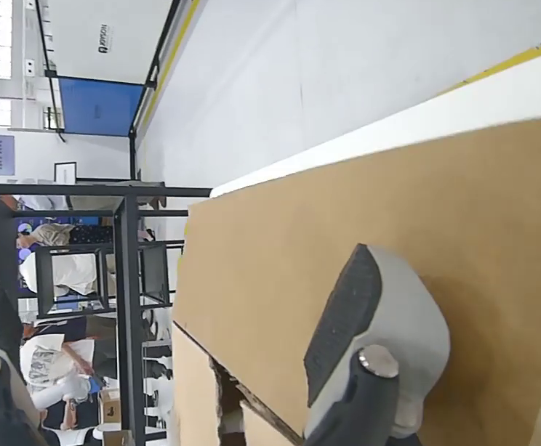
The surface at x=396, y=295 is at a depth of 9 centimeters.
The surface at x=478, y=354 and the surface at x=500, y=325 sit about 1 centimeter from each other.
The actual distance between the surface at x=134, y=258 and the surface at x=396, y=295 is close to 75 centimeters.
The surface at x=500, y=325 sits 11 centimeters from the camera.
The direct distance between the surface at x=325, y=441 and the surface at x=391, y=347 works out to 3 centimeters.
